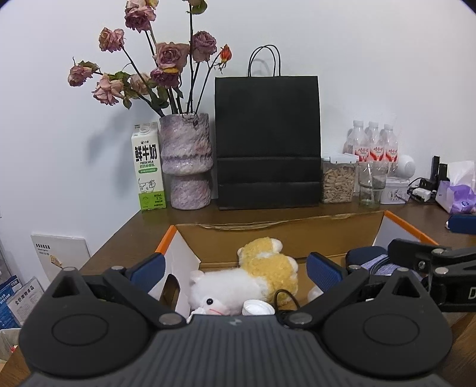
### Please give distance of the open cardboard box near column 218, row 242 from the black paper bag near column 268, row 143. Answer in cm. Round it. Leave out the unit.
30

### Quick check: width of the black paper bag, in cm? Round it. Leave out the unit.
25

